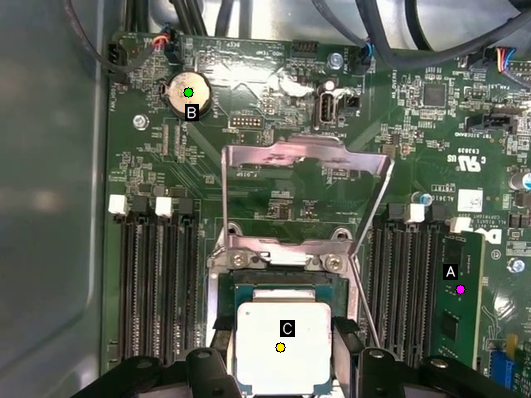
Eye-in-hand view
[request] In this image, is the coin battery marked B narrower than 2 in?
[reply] Yep
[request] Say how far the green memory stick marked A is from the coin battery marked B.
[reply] 6.1 in
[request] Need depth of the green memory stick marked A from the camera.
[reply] 5.8 in
